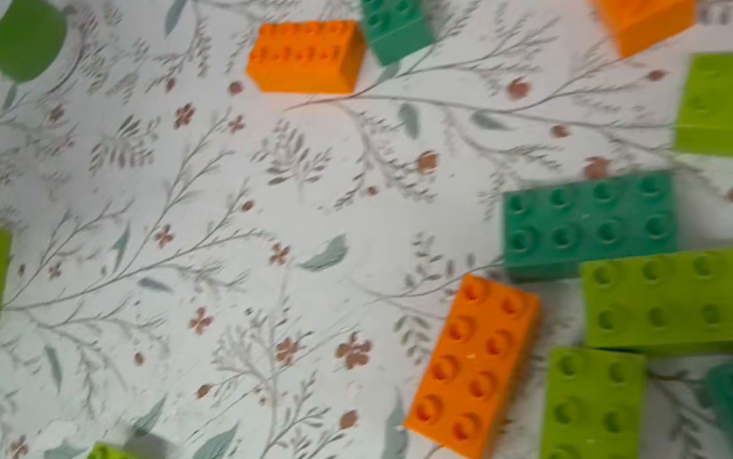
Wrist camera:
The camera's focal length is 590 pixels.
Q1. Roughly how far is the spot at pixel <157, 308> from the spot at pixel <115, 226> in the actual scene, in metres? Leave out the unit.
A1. 0.072

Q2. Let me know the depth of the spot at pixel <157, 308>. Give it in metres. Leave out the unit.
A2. 0.331

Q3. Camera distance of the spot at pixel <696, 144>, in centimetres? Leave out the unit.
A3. 24.4

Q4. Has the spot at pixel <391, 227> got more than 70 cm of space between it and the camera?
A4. no

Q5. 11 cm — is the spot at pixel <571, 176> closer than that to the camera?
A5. no

